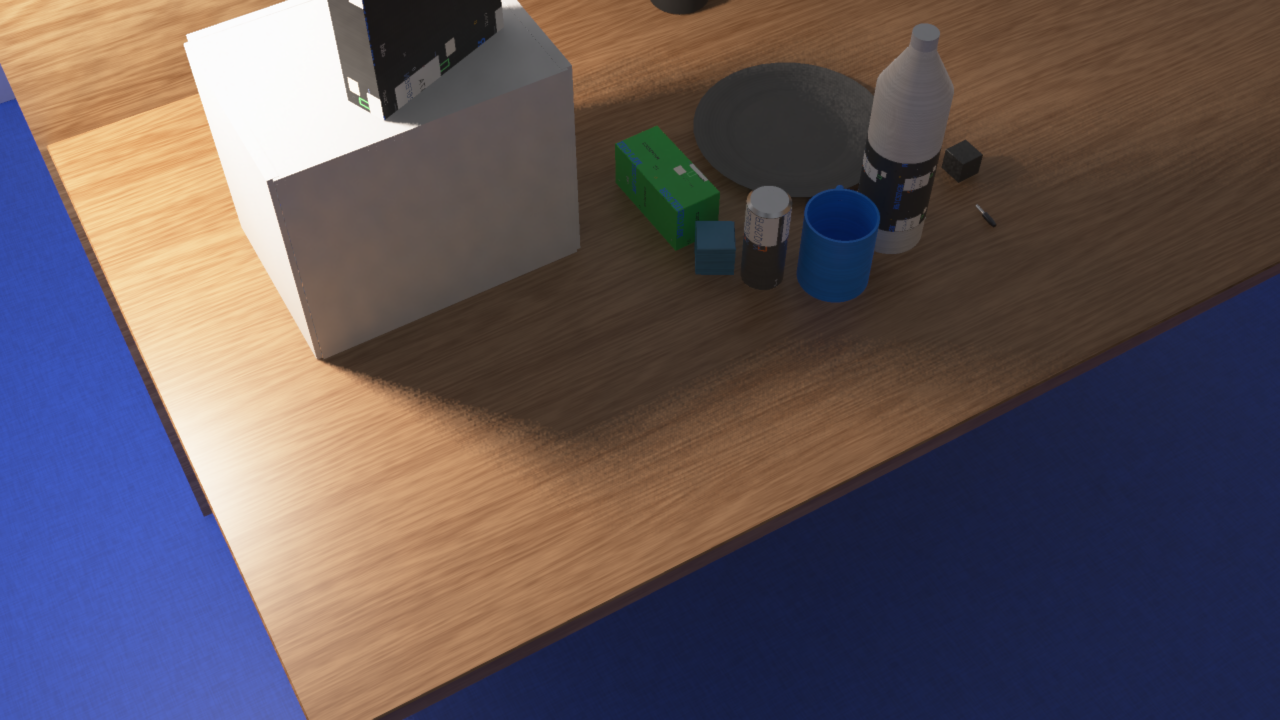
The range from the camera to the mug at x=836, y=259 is 1.66 m.
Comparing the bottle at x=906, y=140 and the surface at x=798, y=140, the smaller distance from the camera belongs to the bottle at x=906, y=140.
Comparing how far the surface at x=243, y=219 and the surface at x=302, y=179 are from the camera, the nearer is the surface at x=302, y=179.
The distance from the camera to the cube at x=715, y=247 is 1.71 m.
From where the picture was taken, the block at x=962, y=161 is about 1.83 m away.
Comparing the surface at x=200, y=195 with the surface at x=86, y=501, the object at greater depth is the surface at x=86, y=501.
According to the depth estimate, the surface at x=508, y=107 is 1.54 m from the camera.
